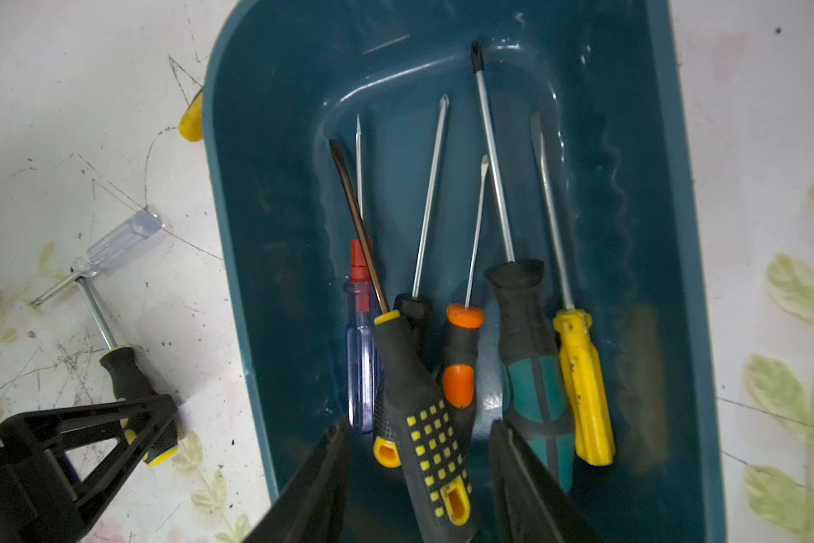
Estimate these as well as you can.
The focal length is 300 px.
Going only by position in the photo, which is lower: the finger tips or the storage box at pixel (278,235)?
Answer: In the photo, the finger tips appear lower than the storage box at pixel (278,235).
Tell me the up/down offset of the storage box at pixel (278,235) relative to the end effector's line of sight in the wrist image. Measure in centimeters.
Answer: The storage box at pixel (278,235) is 3.4 centimetres up.
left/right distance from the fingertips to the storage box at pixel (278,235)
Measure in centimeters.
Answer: Roughly 7.0 centimetres to the left.
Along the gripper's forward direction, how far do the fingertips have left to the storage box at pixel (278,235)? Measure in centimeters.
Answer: 8.0 centimetres.
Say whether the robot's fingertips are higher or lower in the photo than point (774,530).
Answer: The robot's fingertips are higher in the photo.
